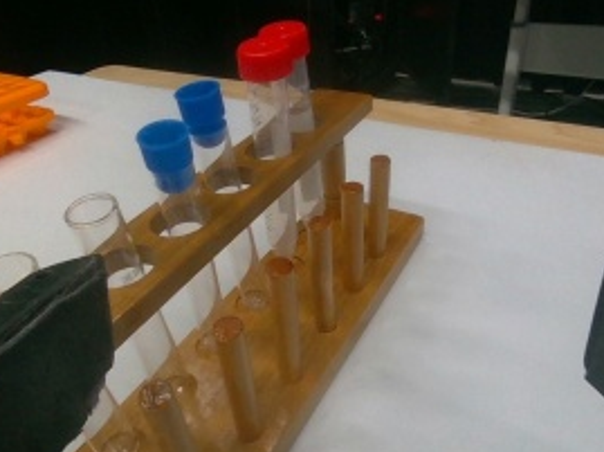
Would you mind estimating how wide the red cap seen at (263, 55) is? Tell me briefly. About 19 mm across.
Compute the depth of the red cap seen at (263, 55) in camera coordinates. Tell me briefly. Roughly 179 mm.
